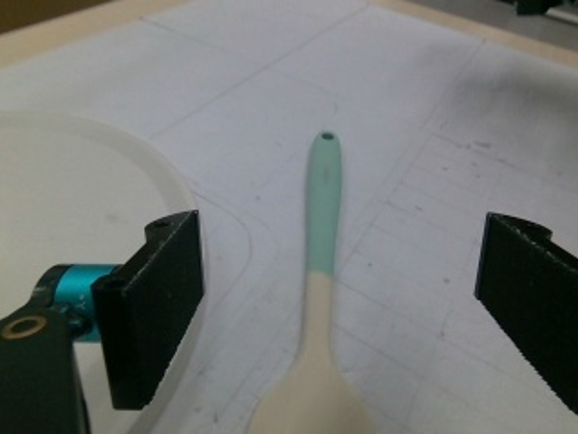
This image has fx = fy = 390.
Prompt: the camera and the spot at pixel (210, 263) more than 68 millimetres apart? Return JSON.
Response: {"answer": true}

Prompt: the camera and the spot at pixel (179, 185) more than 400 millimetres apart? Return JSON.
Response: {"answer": false}

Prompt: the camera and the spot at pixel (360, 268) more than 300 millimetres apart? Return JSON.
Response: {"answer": false}

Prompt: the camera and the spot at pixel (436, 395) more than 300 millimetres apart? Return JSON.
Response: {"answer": false}

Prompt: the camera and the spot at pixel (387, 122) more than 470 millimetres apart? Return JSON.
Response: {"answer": false}

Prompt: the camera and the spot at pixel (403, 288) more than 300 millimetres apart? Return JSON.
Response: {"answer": false}

